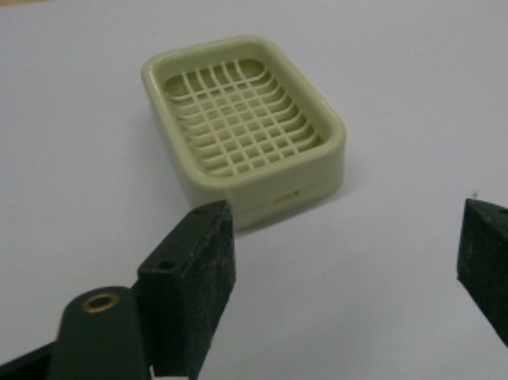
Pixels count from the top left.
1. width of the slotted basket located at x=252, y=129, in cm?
Just about 8.5 cm.
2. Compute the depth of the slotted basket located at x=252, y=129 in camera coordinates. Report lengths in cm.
21.5 cm or so.
